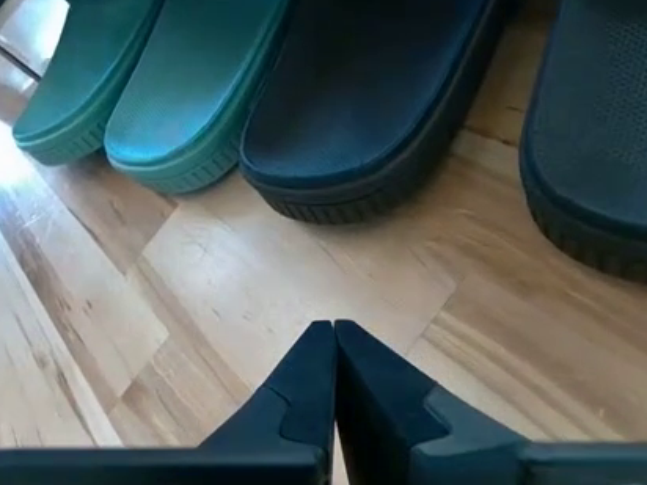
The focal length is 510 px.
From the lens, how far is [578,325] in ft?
0.477

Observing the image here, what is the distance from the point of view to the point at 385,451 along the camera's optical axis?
0.223 feet

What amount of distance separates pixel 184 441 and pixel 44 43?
38.8cm

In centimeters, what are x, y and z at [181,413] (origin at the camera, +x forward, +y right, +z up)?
(19.1, -5.5, -6.6)

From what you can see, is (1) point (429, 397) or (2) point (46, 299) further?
(2) point (46, 299)

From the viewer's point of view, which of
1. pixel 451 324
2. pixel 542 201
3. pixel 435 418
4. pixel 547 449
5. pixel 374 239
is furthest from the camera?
pixel 374 239

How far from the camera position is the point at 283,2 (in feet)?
0.773

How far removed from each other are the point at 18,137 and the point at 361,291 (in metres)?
0.230

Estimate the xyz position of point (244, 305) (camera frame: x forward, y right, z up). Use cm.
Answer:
(20.0, -3.2, -2.5)

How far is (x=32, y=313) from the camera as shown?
10.34 inches

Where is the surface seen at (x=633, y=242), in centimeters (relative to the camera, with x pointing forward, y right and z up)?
(12.2, 7.1, 0.0)

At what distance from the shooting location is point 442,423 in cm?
6.4

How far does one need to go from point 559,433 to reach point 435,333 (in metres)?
0.043

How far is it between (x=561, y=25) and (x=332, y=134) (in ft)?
0.246

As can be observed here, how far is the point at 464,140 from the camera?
189 mm

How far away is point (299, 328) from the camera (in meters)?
0.184

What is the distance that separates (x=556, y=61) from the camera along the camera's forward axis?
0.149 meters

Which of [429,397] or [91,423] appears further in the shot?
[91,423]

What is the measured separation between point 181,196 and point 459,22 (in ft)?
0.476

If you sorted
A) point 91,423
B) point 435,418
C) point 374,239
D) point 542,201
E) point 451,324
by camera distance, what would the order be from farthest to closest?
point 91,423, point 374,239, point 451,324, point 542,201, point 435,418

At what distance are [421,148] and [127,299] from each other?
5.96 inches

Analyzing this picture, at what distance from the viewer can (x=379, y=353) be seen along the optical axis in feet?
0.284
